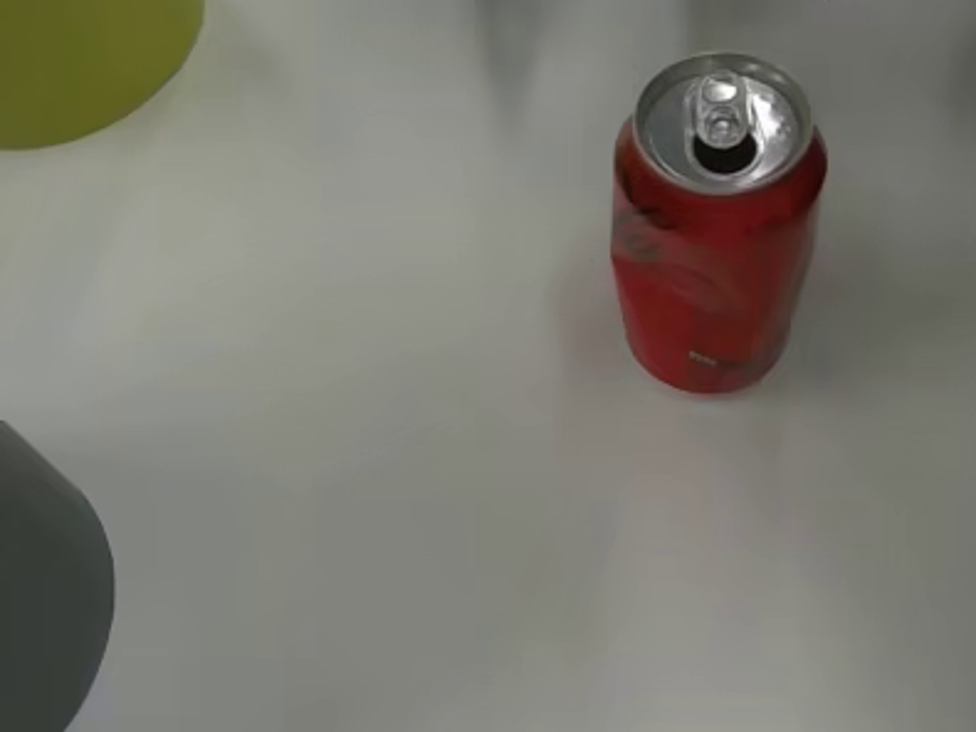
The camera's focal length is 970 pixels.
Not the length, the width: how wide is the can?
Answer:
Looks like 6.1cm.
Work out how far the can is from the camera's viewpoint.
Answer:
It's 26.7cm away.
